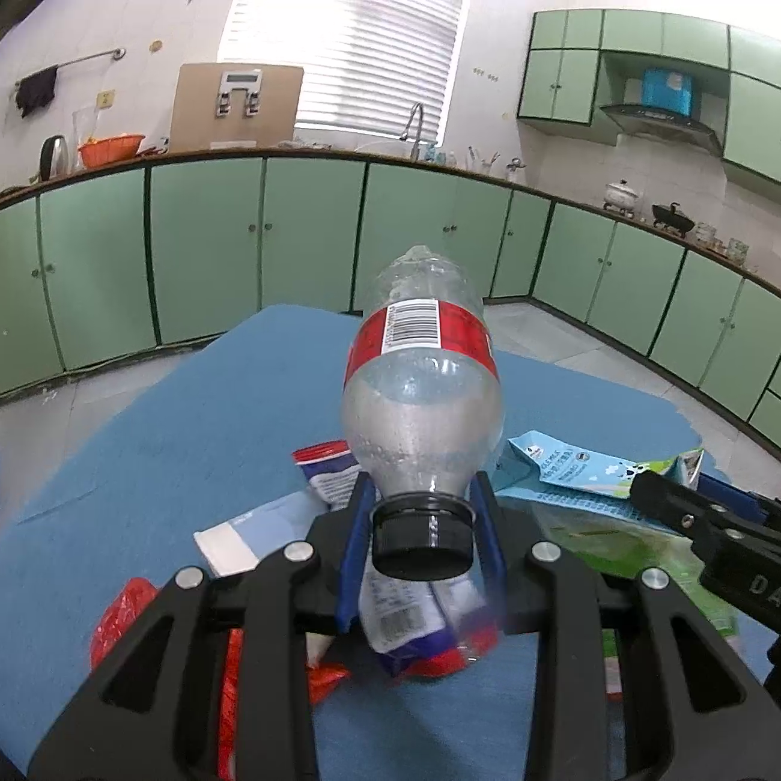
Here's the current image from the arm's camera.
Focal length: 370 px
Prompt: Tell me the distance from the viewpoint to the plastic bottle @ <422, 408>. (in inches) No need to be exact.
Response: Roughly 4 inches from the viewpoint.

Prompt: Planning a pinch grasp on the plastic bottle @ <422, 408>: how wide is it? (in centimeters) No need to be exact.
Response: Maybe 5 centimeters.

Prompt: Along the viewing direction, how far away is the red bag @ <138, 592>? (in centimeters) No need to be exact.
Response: 9 centimeters, roughly.

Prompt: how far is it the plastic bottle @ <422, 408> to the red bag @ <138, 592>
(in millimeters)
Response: Looks like 129 millimeters.

